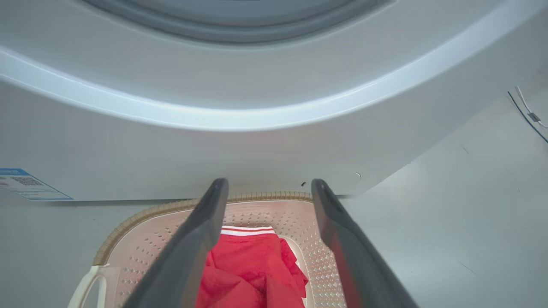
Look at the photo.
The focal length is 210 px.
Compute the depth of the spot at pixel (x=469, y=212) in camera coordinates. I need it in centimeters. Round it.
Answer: Depth: 49 cm.
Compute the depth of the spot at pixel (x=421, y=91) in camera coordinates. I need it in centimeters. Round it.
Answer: Estimated at 19 cm.
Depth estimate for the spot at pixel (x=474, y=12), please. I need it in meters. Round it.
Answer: I'd estimate 0.14 m.
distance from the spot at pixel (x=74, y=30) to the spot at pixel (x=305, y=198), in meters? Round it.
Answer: Around 0.25 m.
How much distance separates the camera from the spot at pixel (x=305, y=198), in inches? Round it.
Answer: I'd say 10 in.
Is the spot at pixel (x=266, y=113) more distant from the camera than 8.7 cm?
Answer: yes
